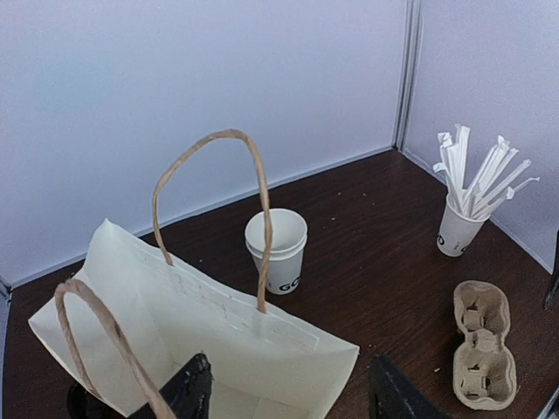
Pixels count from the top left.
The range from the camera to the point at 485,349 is 33.2cm.
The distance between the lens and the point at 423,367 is 36.6cm.
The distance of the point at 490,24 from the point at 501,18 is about 3.2cm.
